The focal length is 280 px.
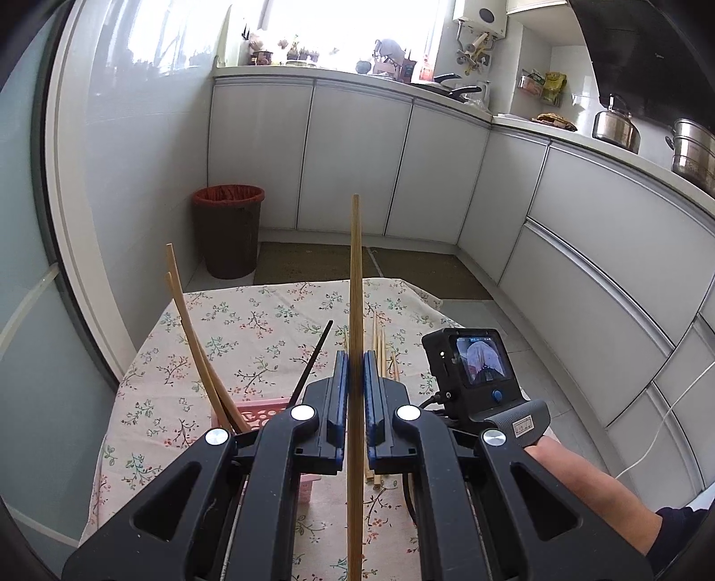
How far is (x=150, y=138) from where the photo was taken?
0.446m

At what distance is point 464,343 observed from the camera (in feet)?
0.711

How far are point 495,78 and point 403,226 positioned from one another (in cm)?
121.2

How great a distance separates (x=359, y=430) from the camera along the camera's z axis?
11.0cm

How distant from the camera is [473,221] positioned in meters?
1.212

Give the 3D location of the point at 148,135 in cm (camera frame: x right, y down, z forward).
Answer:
(-49.8, -37.4, 43.0)

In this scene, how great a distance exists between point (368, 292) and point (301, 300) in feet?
0.420

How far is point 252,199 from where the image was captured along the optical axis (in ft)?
2.626

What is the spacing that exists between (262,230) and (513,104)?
1530 millimetres

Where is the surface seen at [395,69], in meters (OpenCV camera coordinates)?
(0.209, -1.251, 1.165)

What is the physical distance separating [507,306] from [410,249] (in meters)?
0.550

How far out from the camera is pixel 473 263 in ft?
4.135

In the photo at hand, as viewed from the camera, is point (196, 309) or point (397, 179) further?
point (397, 179)

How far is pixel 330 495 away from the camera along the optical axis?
22.8 cm

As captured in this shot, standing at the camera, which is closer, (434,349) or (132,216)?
(434,349)

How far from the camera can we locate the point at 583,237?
24.90 inches

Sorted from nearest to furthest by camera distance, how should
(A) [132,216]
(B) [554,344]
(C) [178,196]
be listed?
1. (A) [132,216]
2. (C) [178,196]
3. (B) [554,344]

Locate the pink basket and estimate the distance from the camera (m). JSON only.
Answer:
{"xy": [263, 409], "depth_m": 0.209}
